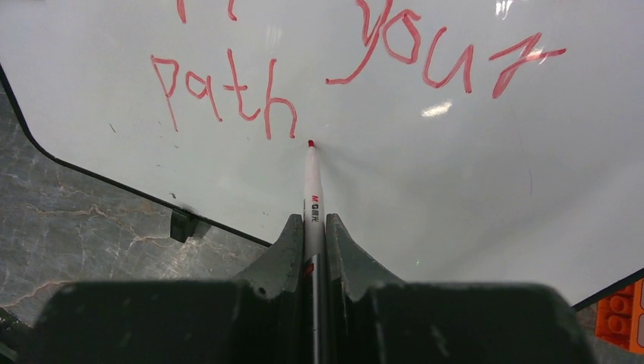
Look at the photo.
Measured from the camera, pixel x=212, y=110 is 19.3 centimeters away.
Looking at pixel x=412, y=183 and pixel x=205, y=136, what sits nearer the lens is pixel x=412, y=183.
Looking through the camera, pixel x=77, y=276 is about 28.0 centimeters away.
